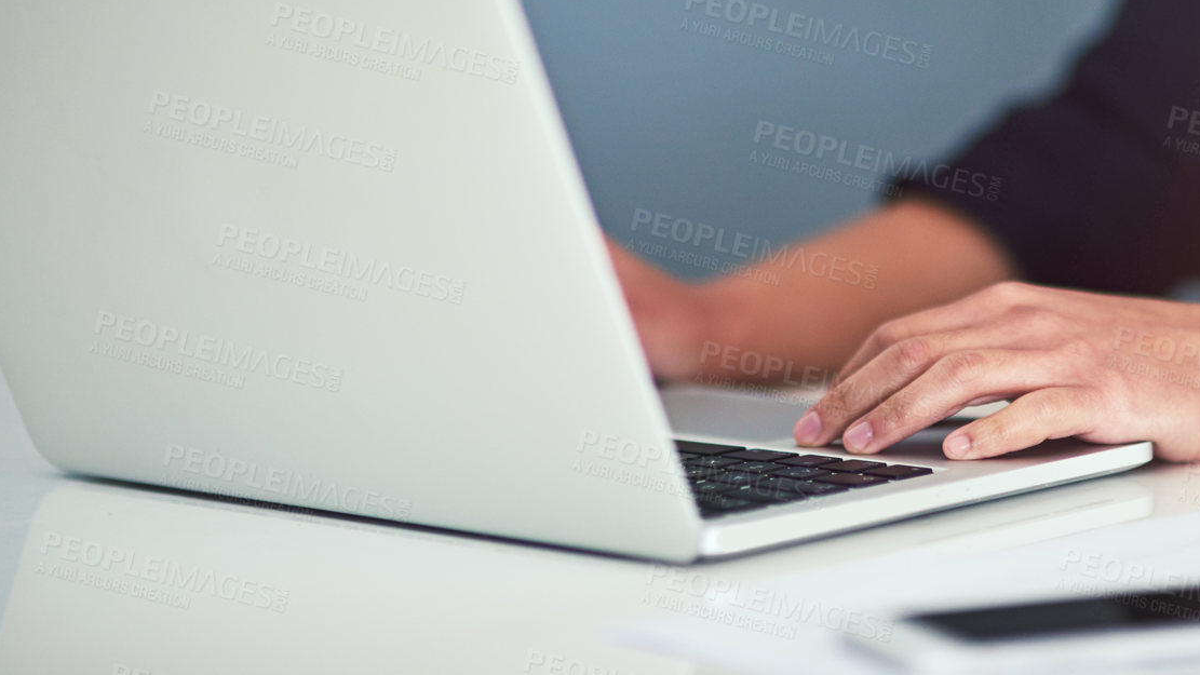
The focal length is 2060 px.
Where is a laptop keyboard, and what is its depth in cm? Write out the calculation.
Pixel: (777, 476)
Endpoints: (685, 476), (929, 472)
Size in pixels = √((929 - 685)² + (476 - 472)²) = 244 px
True size ≈ 10.0 cm
Distance from the camera = focal length × true size / size in pixels = 2060 × 10.0 / 244 = 84.4 cm
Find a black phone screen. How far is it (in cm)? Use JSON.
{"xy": [1119, 613], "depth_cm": 67.9}
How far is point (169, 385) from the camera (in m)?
0.823
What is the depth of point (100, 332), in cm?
82.5
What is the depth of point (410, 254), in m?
0.725
